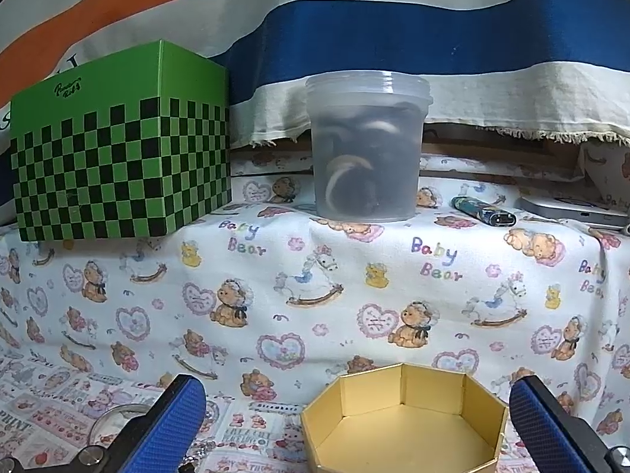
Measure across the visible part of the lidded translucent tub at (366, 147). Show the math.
Physical size: about 7.8 cm
Edges: (311, 146), (421, 146)
Size in pixels = 421 - 311 = 110 px
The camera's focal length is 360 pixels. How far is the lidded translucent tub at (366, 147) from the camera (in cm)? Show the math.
Distance from the camera = focal length * physical size / size in pixels = 360 * 7.8 / 110 = 25.5 cm
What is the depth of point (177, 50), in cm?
19.2
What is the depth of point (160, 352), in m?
0.270
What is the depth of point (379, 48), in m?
0.265
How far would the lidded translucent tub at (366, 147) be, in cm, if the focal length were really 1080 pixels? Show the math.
Distance from the camera = focal length * physical size / size in pixels = 1080 * 7.8 / 110 = 76.6 cm
